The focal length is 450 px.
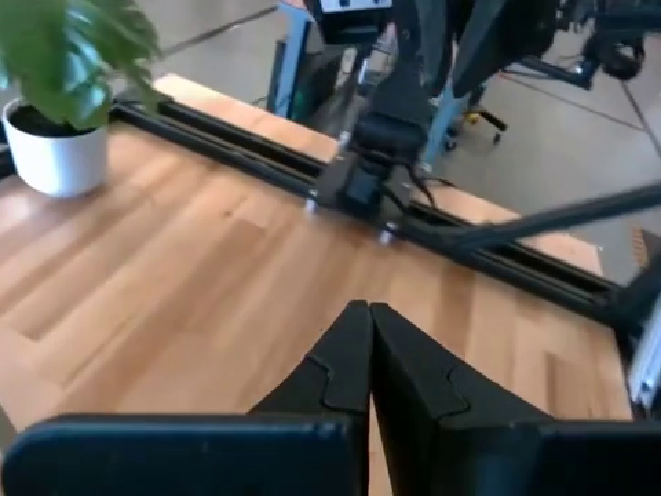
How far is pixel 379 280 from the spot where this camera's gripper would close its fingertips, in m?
0.421

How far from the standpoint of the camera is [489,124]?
3.169 m

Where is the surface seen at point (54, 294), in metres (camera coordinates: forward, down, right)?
(0.403, 0.042, -0.254)

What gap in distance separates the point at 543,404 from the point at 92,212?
0.521 m

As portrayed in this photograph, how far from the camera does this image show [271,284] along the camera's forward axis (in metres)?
0.479

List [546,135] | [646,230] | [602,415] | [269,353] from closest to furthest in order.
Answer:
1. [269,353]
2. [602,415]
3. [646,230]
4. [546,135]

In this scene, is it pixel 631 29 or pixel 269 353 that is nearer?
pixel 631 29

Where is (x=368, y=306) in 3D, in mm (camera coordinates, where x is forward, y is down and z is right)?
(103, 14, 9)

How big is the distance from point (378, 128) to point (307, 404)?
1.715 feet

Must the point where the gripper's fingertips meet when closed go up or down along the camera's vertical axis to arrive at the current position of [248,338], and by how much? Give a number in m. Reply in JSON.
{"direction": "down", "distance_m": 0.065}

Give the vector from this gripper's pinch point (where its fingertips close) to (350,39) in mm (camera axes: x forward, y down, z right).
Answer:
(169, -151, 4)

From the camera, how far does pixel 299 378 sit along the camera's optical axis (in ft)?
0.222

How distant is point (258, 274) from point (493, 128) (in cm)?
305.3

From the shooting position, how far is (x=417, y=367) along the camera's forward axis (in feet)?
0.236

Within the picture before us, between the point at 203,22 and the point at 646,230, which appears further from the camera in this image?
the point at 203,22

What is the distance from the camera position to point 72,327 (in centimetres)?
38.3

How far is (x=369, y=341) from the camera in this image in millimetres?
84

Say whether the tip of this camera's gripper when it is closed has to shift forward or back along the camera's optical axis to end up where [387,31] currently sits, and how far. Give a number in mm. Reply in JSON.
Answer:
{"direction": "forward", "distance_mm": 158}

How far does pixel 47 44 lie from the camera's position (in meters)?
0.348

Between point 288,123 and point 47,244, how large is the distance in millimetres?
430

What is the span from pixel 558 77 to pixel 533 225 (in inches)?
48.24

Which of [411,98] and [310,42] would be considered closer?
[411,98]

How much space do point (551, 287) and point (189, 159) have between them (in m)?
0.505

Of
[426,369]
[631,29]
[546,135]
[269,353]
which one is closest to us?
[426,369]

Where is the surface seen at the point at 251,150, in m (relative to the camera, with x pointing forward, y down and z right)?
(0.652, -0.142, -0.116)

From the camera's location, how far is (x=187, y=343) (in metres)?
0.400

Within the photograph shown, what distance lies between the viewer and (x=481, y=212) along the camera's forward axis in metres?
0.684
